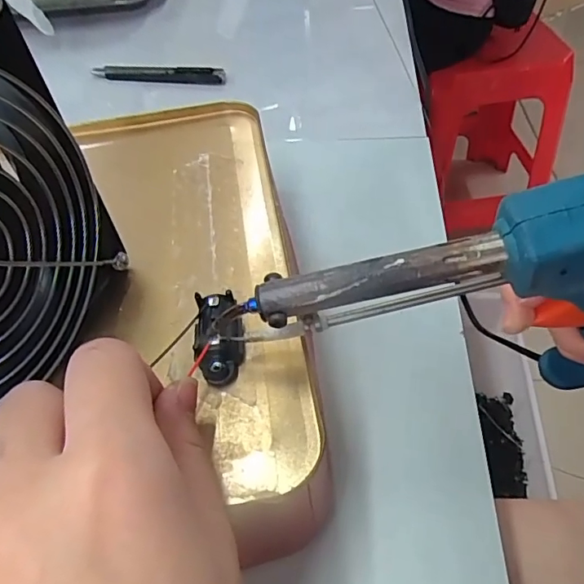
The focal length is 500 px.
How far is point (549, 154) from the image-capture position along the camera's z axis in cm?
118.9

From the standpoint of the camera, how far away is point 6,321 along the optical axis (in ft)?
0.55

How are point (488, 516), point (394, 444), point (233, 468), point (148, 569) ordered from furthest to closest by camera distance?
1. point (394, 444)
2. point (488, 516)
3. point (233, 468)
4. point (148, 569)

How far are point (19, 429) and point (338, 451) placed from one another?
142mm

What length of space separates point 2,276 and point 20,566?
0.10 metres

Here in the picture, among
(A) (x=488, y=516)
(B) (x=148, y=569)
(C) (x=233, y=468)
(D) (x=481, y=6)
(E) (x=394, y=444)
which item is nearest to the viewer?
(B) (x=148, y=569)

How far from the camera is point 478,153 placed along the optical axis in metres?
1.52

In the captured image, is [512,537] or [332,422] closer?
[332,422]

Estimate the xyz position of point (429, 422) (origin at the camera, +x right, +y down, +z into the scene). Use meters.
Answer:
(0.063, 0.060, 0.232)

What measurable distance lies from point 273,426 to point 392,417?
8.4 cm

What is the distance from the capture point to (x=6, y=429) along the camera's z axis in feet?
0.40

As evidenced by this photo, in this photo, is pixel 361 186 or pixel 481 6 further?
pixel 481 6

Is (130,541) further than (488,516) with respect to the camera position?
No

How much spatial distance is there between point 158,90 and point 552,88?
2.912 ft

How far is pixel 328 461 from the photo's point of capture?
0.736ft

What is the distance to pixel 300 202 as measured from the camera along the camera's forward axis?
1.115 ft

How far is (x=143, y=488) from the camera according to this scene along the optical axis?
0.347 feet

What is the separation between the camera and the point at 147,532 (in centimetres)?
10.2

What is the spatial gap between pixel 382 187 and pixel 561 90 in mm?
912

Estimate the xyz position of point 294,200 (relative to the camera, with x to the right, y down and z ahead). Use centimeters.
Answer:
(0.2, -6.2, 34.1)

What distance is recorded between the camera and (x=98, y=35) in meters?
0.55

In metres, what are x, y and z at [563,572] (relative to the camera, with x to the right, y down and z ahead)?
(0.176, 0.182, 0.327)

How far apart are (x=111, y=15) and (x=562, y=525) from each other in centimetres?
65.8
